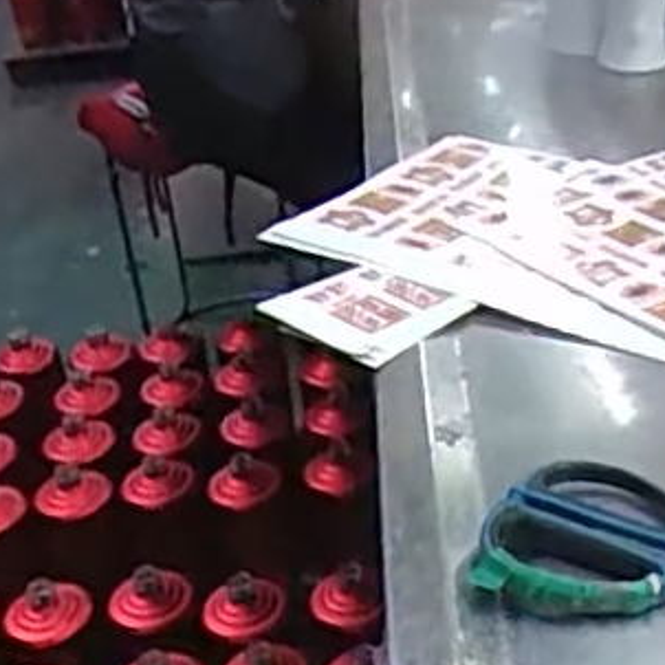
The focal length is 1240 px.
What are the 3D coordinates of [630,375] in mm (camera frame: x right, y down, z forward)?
(156, 22, 637)

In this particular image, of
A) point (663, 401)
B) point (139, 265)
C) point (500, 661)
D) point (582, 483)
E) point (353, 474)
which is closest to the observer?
point (500, 661)

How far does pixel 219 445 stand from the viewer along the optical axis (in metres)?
1.35

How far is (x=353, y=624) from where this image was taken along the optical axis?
109.8 centimetres

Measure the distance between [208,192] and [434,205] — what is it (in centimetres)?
100.7

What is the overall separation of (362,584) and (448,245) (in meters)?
0.47

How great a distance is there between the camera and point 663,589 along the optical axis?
0.46m

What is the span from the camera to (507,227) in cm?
76.7

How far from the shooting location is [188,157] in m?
1.72

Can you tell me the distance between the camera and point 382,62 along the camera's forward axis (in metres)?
1.17

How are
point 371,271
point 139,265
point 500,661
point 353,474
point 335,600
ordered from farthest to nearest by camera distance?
point 139,265 > point 353,474 > point 335,600 > point 371,271 > point 500,661

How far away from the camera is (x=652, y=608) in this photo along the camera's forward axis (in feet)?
1.50

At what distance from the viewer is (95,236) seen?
2381 mm

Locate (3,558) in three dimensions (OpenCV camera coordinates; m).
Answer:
(-0.344, 0.236, 1.301)

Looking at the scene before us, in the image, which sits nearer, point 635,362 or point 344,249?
point 635,362

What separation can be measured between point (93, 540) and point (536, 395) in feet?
2.51

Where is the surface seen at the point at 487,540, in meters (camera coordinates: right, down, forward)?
(0.062, 0.083, 0.485)

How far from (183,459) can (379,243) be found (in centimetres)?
65.2

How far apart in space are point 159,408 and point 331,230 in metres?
0.74

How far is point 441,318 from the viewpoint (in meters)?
0.67

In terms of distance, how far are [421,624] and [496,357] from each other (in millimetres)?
226

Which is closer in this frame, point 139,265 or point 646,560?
point 646,560

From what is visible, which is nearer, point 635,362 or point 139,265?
point 635,362
